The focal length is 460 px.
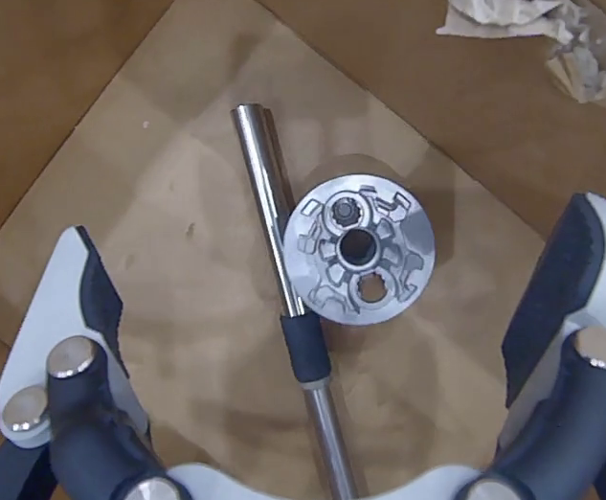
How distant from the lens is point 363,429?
0.25 metres

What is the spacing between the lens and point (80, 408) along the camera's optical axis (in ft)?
0.26

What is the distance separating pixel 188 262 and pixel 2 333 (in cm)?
10.1

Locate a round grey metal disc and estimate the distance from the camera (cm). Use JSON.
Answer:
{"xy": [363, 248], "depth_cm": 19.0}

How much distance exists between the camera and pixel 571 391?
7.0 centimetres

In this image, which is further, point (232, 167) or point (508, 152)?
point (232, 167)

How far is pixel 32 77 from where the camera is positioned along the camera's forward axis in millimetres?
174

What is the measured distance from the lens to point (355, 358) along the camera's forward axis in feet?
0.80

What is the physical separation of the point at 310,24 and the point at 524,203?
0.410 ft

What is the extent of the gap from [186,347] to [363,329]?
89 mm

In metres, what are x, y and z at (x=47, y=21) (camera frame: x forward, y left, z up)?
(0.158, 0.091, 0.078)

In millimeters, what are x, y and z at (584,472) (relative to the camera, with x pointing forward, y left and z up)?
(66, -40, -32)

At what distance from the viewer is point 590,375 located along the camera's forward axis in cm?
7.0

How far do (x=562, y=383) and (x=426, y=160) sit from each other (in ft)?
0.55

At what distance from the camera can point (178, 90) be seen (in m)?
0.22

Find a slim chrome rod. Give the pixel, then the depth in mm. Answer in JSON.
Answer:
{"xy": [267, 191], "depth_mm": 216}

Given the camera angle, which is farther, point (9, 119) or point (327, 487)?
point (327, 487)

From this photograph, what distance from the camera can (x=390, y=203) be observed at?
0.18 m
